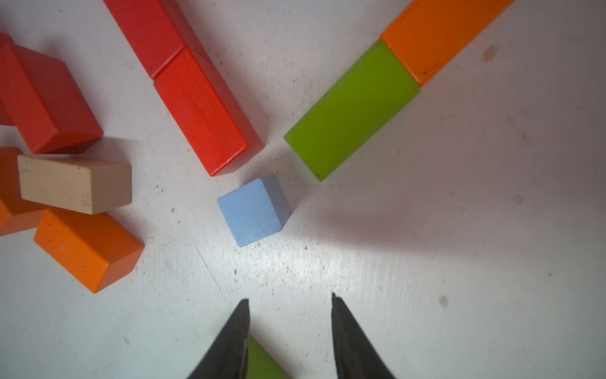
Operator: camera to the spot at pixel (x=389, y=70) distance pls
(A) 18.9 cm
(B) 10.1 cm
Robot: B
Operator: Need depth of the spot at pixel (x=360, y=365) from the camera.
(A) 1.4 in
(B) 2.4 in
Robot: B
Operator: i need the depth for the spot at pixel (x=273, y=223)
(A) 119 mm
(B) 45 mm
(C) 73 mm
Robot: A
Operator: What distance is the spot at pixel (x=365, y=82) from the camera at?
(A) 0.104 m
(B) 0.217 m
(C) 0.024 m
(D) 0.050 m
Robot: A
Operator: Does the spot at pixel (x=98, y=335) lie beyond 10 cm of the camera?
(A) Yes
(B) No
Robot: A
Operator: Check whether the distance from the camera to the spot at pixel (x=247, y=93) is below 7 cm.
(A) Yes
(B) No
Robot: B
